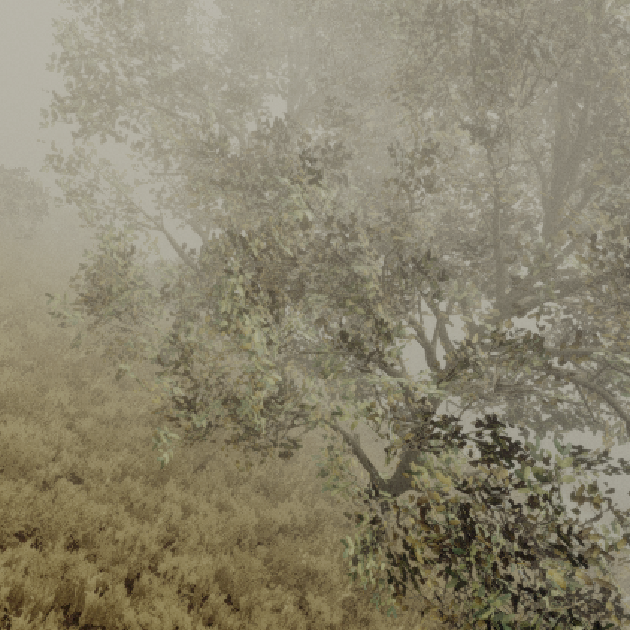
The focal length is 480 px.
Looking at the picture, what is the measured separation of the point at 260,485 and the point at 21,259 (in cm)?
1261

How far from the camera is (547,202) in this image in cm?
873

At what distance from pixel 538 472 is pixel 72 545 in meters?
5.53

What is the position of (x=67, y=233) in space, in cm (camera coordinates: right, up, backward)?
(-1360, 459, -2555)

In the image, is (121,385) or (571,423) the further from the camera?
(121,385)

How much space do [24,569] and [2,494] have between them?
1.09m

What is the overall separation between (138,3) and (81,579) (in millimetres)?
11219

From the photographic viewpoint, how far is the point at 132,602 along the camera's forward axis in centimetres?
559

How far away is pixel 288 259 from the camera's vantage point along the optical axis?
7.40 metres

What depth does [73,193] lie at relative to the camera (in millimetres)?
12765

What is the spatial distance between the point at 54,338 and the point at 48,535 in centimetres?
698

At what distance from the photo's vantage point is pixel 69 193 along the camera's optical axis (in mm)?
12467

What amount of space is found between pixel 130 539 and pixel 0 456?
2.27 meters

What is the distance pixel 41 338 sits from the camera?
10538mm

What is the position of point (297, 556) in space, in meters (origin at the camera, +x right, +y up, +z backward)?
(-0.28, -3.69, -7.81)

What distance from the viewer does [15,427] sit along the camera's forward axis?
265 inches

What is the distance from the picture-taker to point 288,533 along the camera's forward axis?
31.0ft

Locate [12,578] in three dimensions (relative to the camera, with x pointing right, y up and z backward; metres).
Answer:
(-2.99, -2.56, -4.88)

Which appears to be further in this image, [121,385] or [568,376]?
[121,385]

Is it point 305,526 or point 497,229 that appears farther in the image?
point 305,526

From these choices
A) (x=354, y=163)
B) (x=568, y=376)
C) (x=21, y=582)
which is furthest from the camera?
(x=354, y=163)

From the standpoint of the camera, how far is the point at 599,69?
274 inches

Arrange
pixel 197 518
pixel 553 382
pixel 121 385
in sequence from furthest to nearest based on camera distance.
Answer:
1. pixel 121 385
2. pixel 553 382
3. pixel 197 518
